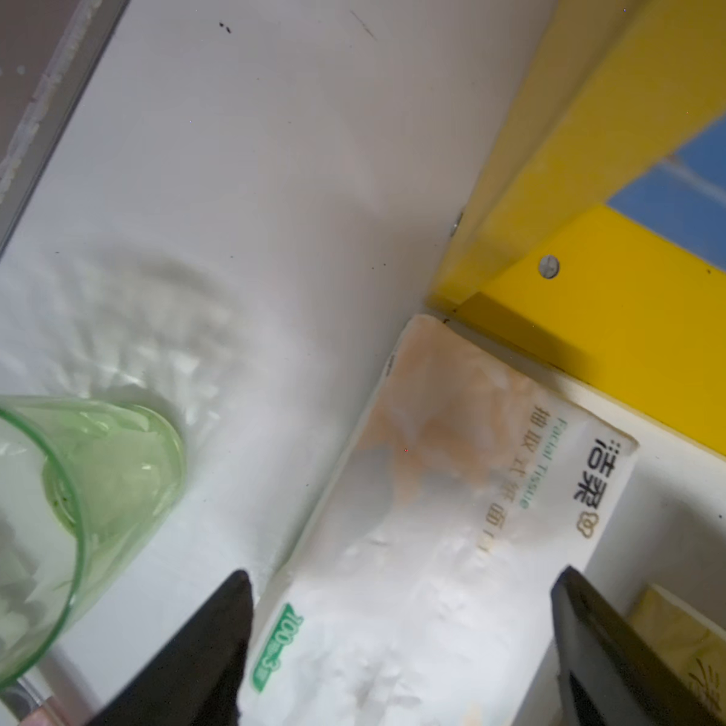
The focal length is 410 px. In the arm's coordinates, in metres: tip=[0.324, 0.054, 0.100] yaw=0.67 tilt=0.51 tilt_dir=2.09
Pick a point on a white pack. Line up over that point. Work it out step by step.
White pack: at (406, 626)
Spot straight below the gripper: (395, 528)
Error right in the picture ≈ 0.004 m
Error up in the picture ≈ -0.030 m
Picture right, in the arm's axes = (cos(yaw), sin(yaw)) = (cos(0.67), sin(0.67)) = (0.784, 0.621)
Picture up, in the arm's axes = (-sin(yaw), cos(yaw)) = (-0.621, 0.784)
Move = error right × picture right + error up × picture up = 0.004 × (0.784, 0.621) + (-0.030) × (-0.621, 0.784) = (0.022, -0.021) m
New position = tip + move = (0.324, 0.054) + (0.022, -0.021) = (0.346, 0.033) m
Length of the move = √(0.022² + (-0.021)²) = 0.030 m
Lined up already (within 0.02 m)? 0.030 ≥ 0.02, so no
